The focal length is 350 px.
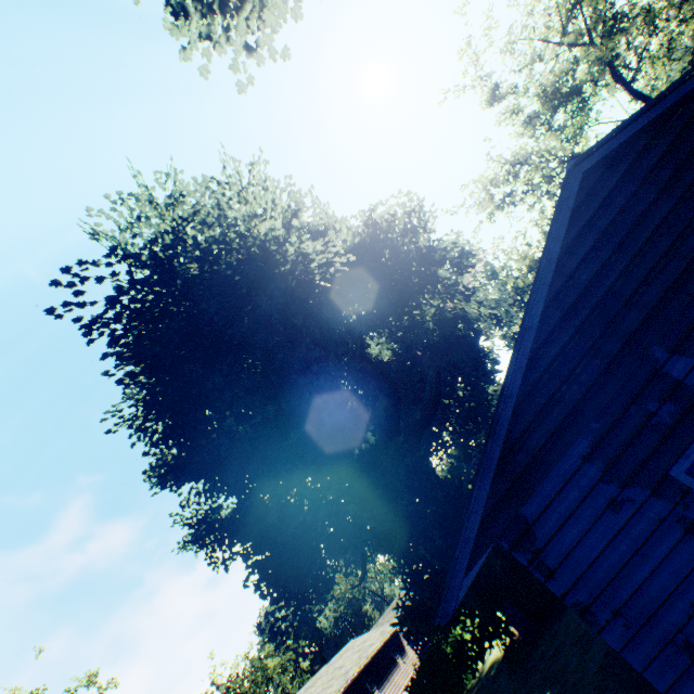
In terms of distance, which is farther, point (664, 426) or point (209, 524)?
point (209, 524)

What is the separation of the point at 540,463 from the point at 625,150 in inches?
197

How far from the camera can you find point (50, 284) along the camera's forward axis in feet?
37.0

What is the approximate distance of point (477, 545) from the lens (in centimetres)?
506

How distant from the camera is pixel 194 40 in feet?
25.2

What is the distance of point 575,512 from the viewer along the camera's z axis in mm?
4617

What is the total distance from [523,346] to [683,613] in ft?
11.3

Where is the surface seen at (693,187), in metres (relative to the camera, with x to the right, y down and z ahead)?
(4.87, -2.25, 4.88)

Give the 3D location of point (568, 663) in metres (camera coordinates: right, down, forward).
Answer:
(6.65, 9.47, 10.40)

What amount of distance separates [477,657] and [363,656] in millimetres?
18827

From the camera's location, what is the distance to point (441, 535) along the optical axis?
697 inches

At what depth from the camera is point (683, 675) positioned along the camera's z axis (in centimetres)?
382

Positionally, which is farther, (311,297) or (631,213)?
(311,297)

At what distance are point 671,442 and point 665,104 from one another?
182 inches

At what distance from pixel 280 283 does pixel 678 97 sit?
12126mm

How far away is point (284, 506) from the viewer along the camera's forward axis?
20.9 meters

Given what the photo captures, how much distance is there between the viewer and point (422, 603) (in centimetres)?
1670

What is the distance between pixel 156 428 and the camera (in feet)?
66.9

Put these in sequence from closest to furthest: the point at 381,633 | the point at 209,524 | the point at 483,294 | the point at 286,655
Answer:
the point at 483,294 → the point at 209,524 → the point at 381,633 → the point at 286,655

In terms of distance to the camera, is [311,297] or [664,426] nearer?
[664,426]

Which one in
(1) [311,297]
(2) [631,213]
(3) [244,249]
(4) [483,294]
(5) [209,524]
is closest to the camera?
(2) [631,213]

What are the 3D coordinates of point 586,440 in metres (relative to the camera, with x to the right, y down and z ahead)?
(3.28, 1.29, 4.75)

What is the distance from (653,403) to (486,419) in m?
19.5
